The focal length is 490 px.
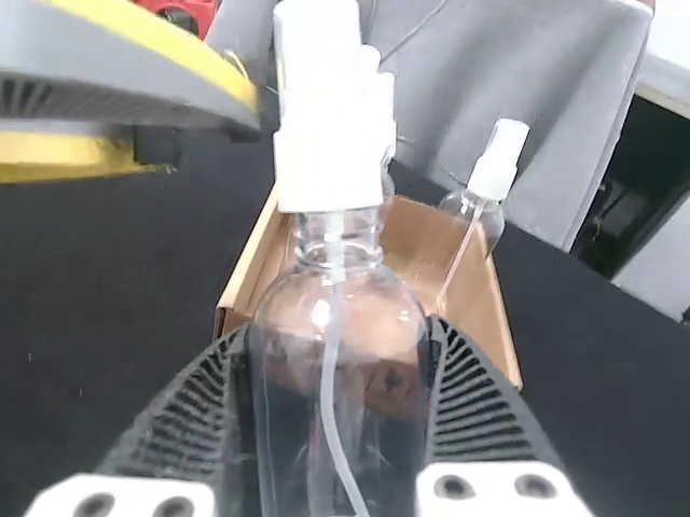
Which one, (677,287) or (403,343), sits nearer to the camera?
(403,343)

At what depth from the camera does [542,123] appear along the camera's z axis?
533 mm

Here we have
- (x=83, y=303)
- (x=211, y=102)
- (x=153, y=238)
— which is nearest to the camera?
(x=211, y=102)

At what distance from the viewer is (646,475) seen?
0.283 meters

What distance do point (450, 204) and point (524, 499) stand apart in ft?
0.799

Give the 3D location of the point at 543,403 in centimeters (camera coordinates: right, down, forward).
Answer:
(12.7, 9.3, 30.4)

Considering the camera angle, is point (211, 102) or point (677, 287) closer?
point (211, 102)

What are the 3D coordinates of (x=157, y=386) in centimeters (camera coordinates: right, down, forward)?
(-9.0, 6.7, 24.6)

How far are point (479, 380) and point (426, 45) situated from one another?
59.0cm

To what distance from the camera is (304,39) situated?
9.5 centimetres

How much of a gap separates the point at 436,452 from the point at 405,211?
0.269 m

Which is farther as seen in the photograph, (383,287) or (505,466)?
(383,287)

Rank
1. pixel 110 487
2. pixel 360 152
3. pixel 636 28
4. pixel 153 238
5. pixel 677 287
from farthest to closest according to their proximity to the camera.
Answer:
pixel 677 287 > pixel 636 28 > pixel 153 238 > pixel 360 152 > pixel 110 487

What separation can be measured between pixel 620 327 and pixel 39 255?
40.6 cm

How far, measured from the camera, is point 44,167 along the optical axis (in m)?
0.126

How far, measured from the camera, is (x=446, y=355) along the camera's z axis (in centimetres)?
10.7

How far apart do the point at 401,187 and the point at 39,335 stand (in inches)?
12.32

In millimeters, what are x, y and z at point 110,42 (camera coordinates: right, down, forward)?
(-44, -40, 94)

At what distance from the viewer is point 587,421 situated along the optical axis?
0.989 ft

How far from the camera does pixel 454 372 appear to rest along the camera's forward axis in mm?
103

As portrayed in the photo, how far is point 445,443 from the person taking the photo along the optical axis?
0.086 meters

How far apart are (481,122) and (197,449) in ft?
1.859

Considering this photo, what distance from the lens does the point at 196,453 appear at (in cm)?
8.5
